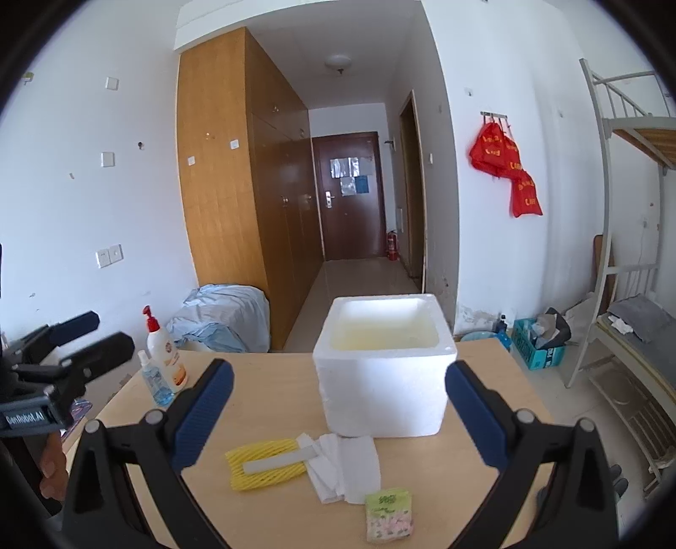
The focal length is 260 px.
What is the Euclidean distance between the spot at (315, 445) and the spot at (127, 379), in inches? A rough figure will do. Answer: 51 inches
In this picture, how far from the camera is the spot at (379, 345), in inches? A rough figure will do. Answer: 18 inches
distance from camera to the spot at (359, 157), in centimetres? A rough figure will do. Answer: 362 centimetres
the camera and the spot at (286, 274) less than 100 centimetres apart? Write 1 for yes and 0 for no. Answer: 0
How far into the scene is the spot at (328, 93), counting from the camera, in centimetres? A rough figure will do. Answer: 280 centimetres
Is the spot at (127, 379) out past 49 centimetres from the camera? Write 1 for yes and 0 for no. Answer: 1
